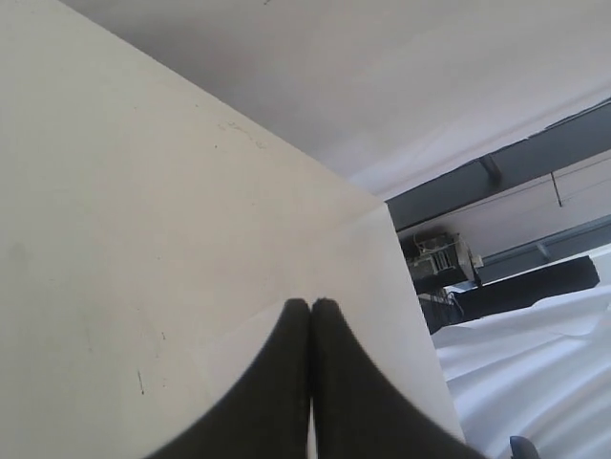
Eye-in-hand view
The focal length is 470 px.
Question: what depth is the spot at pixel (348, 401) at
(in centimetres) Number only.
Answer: 7.3

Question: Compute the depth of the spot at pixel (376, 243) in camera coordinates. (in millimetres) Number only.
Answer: 780

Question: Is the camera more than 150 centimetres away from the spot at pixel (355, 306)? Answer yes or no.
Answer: no

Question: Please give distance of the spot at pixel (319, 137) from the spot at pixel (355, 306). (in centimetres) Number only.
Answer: 28.7

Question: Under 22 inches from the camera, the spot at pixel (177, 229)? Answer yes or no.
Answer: yes

